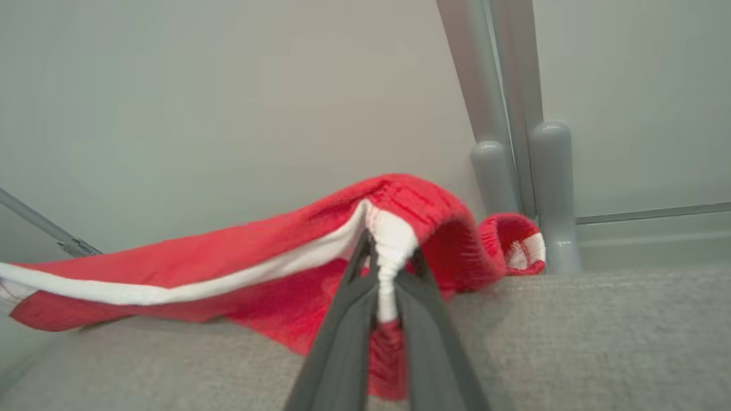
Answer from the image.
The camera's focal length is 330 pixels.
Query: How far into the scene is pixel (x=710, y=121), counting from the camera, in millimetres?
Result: 281
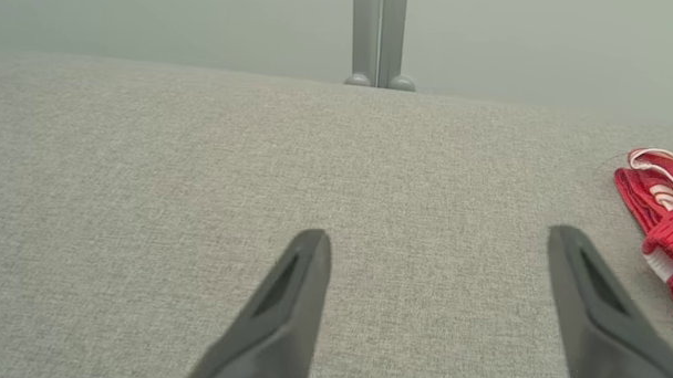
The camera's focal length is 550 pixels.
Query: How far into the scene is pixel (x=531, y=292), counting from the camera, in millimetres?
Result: 300
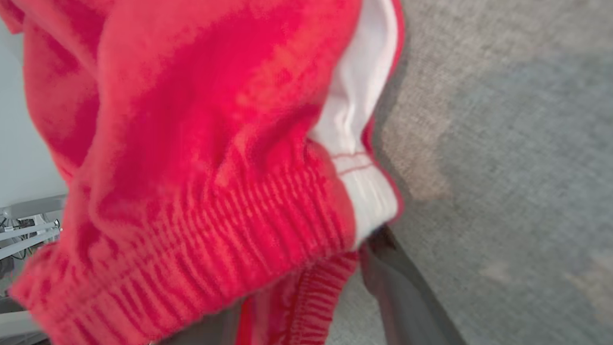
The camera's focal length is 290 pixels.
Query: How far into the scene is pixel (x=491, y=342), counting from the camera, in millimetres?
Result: 83
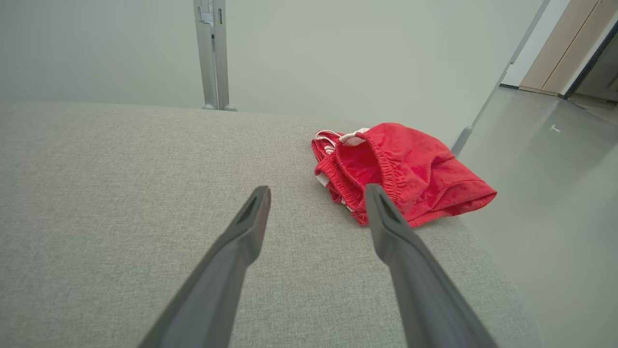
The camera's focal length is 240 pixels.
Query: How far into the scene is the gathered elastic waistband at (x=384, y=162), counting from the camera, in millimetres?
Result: 284
